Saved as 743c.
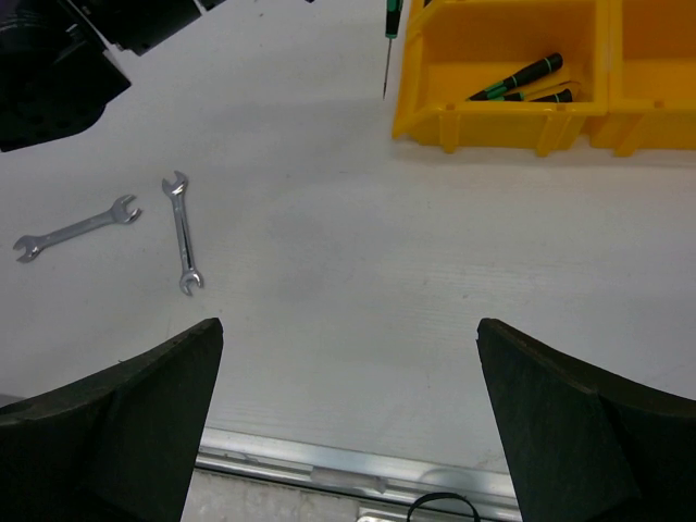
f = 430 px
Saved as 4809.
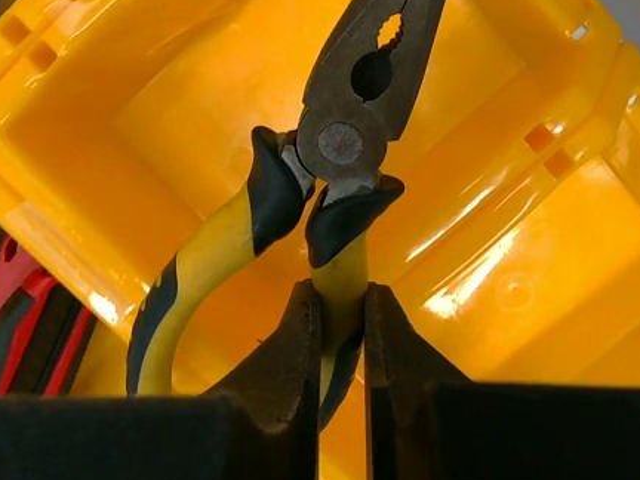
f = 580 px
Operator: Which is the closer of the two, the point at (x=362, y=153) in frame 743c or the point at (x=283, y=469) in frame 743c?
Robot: the point at (x=283, y=469) in frame 743c
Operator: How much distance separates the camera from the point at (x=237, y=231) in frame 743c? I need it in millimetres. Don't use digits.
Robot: four hundred sixty millimetres
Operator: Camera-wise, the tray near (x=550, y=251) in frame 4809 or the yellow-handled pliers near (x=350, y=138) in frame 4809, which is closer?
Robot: the yellow-handled pliers
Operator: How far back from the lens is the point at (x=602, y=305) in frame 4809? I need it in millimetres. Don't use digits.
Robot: two hundred forty-nine millimetres
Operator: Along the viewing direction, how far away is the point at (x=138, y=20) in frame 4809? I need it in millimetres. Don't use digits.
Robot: one hundred seventy-seven millimetres
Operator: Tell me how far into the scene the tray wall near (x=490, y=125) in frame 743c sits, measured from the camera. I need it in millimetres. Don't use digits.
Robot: three hundred seventy-nine millimetres
